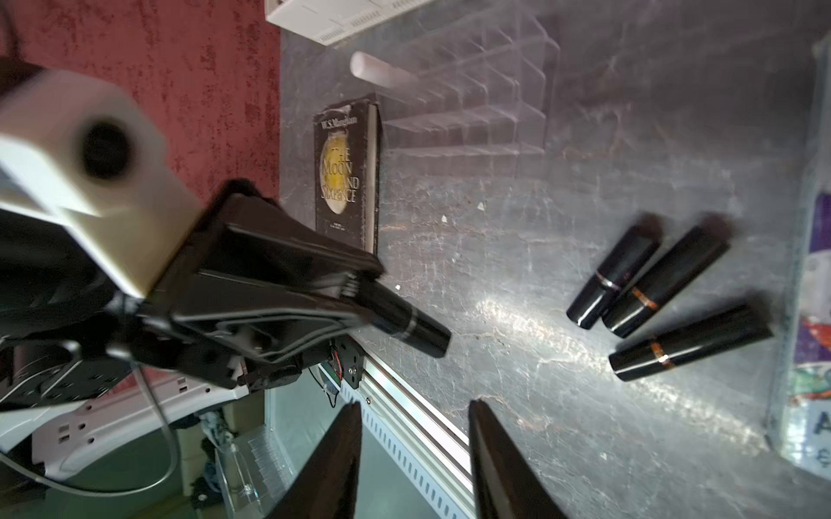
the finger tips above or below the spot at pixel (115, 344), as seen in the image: below
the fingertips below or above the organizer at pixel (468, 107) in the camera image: below
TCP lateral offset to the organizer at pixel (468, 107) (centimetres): right by 5.4
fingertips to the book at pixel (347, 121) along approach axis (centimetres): 36.7
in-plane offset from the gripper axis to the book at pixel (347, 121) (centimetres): left by 8.9, up by 6.1
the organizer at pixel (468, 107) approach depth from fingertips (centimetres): 25.0
